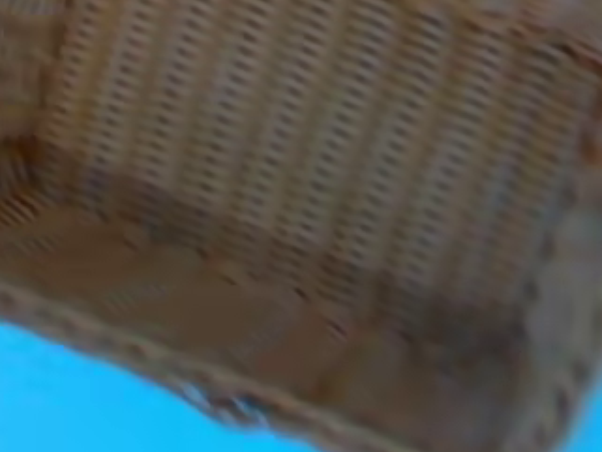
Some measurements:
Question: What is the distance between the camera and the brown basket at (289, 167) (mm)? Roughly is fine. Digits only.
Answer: 523

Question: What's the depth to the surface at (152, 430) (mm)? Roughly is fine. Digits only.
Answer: 562

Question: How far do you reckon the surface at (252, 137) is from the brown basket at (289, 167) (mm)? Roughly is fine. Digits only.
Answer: 22

